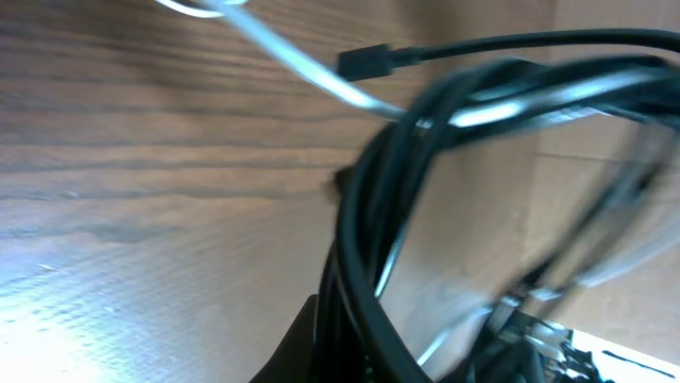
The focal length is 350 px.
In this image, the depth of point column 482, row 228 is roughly 58 centimetres.
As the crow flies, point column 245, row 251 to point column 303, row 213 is 5 centimetres.
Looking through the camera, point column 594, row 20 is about 67 centimetres away.
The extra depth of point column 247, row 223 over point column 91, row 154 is 7 centimetres.
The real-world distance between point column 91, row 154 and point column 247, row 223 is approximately 9 centimetres.
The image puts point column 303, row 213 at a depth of 25 centimetres.
